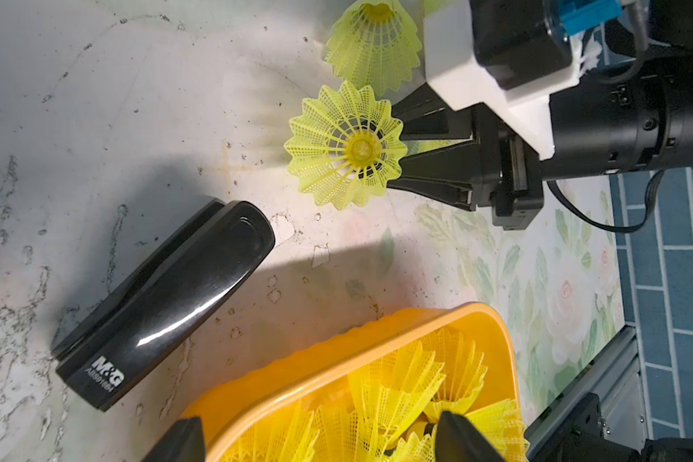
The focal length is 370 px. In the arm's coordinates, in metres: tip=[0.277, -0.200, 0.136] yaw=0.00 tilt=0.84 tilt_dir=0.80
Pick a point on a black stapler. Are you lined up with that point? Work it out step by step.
Black stapler: at (167, 298)
Going straight down, the gripper lands at: (171, 331)
Offset right in the picture ~ -0.013 m
Offset up in the picture ~ 0.021 m
Picture right, in the arm's axes = (cos(yaw), sin(yaw)) = (cos(0.00), sin(0.00)) = (1.000, 0.000)
Picture up, in the arm's axes = (-sin(yaw), cos(yaw)) = (0.000, 1.000)
Move = offset right * picture right + offset up * picture up = -0.013 * (1.000, 0.000) + 0.021 * (0.000, 1.000) = (-0.013, 0.021) m
Goal = tip + move = (0.277, -0.200) + (-0.013, 0.021) = (0.264, -0.179) m
Distance to move = sqrt((-0.013)**2 + 0.021**2) = 0.025 m
Lined up (within 0.02 m)? 0.025 >= 0.02, so no
